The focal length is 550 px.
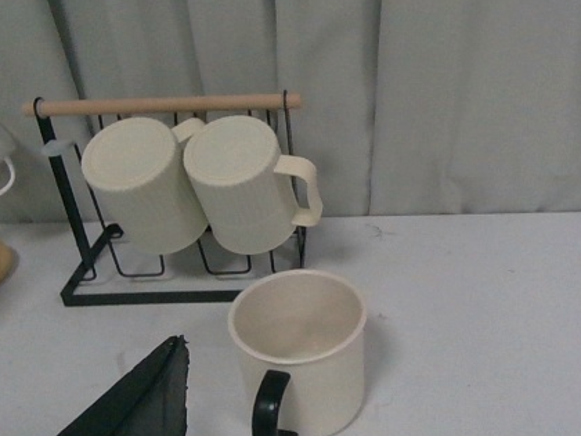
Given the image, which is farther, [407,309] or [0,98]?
[0,98]

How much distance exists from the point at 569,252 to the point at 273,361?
37.6 centimetres

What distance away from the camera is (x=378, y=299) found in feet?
1.699

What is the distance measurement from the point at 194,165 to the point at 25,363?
22.7cm

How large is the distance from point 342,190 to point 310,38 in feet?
0.581

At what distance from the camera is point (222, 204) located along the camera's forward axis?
433 mm

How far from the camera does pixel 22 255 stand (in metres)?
0.627

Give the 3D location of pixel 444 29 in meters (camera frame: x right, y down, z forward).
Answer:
(0.142, -0.173, 0.493)

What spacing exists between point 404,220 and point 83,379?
1.202 feet

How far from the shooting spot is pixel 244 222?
447 mm

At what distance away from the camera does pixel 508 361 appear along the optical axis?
17.26 inches

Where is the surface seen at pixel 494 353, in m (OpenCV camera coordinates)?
(0.171, 0.114, 0.447)

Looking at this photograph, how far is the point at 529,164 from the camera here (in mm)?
577

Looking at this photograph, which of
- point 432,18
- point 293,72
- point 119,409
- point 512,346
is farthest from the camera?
point 293,72

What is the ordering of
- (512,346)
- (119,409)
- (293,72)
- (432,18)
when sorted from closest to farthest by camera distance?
1. (119,409)
2. (512,346)
3. (432,18)
4. (293,72)

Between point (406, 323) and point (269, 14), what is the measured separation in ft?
1.007

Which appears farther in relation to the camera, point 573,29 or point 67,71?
point 67,71

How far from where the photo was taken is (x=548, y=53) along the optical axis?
1.653 feet

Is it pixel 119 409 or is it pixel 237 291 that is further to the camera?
pixel 237 291

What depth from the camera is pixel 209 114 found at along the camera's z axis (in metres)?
0.509

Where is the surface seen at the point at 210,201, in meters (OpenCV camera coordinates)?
(-0.061, -0.013, 0.437)

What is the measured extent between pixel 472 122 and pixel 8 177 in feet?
1.581

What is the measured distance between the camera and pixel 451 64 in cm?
51.3
